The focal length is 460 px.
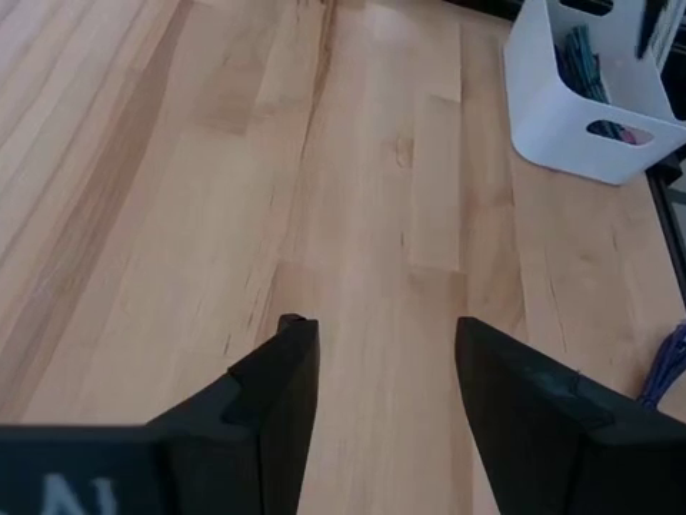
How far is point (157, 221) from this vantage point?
32.0 cm

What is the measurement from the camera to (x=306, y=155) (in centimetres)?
37.6

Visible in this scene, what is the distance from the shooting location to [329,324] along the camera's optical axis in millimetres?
308

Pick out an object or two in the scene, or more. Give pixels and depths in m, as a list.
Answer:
- white bin [595, 87]: 0.469 m

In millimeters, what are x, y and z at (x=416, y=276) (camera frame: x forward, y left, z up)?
(340, -54, -14)

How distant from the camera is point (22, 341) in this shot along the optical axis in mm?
265

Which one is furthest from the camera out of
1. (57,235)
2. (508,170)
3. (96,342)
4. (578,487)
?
(508,170)

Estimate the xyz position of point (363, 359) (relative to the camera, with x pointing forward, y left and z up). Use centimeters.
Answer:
(30.1, -1.4, -6.7)

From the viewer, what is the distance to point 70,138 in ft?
1.114

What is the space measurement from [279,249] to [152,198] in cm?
9.6

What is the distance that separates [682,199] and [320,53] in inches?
78.09

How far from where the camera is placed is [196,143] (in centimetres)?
36.0

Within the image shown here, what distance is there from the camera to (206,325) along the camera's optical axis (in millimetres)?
291

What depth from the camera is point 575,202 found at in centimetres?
41.4

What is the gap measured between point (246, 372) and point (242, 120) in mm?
339

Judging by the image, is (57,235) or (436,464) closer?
(436,464)

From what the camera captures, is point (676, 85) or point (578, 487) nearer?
point (578, 487)

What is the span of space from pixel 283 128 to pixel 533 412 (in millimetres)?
350
